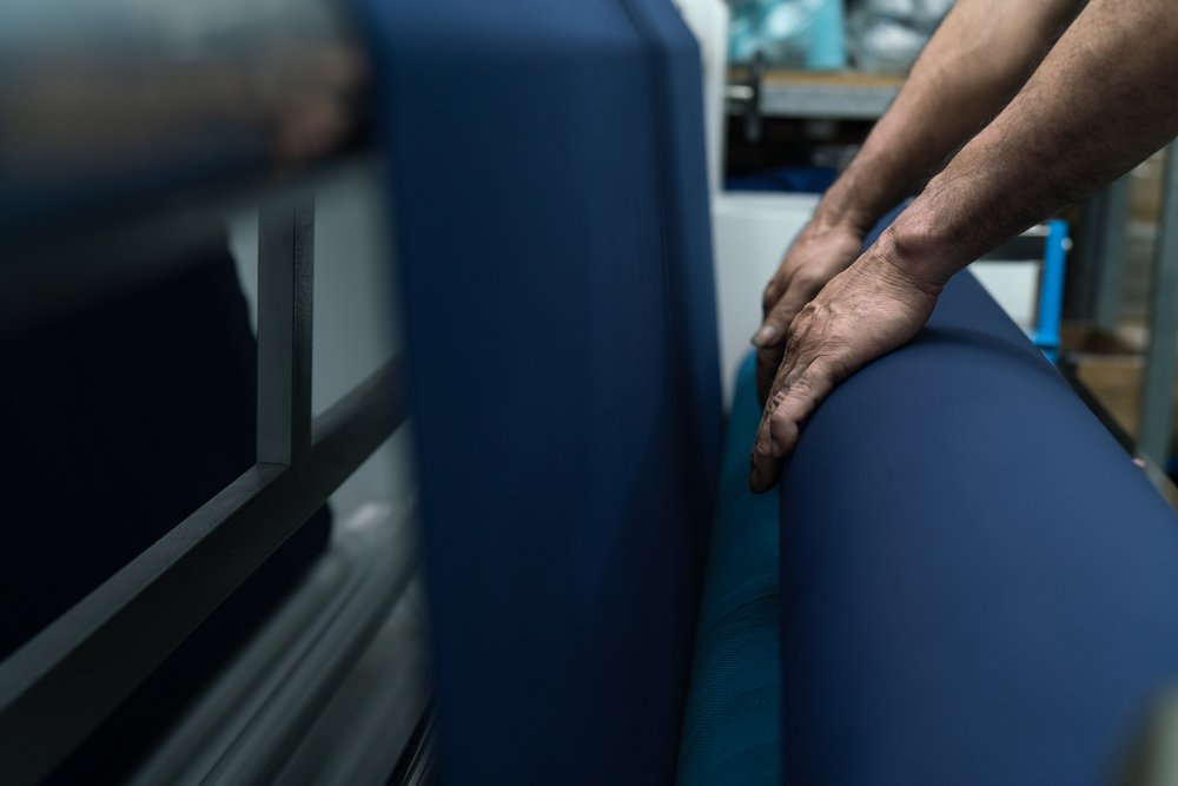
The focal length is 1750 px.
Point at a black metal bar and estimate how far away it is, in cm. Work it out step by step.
Pixel: (284, 330)
Opposite edges: (282, 462), (286, 198)
Span in pixels = √((286 - 282)² + (462 - 198)²) = 264 px
True span ≈ 19.0 cm
Depth = focal length × true span / span in pixels = 1750 × 19.0 / 264 = 125.9 cm
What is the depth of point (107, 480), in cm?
155.2
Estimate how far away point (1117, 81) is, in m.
1.066
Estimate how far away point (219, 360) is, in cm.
175.7
